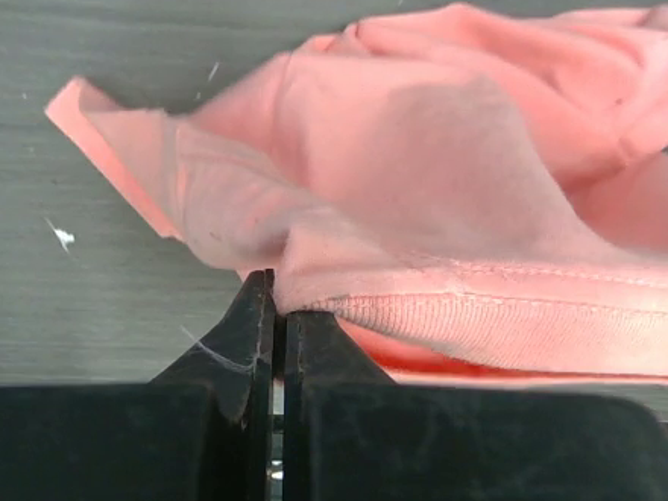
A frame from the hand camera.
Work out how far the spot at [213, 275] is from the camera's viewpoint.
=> 34.8 cm or so.
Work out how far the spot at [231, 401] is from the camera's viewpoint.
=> 7.4 cm or so.
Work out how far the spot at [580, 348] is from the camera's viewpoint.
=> 14.0 cm or so.
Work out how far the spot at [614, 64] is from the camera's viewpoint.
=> 32.4 cm or so.
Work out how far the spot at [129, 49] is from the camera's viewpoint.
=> 32.6 cm or so.
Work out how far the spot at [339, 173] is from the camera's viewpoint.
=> 27.9 cm or so.
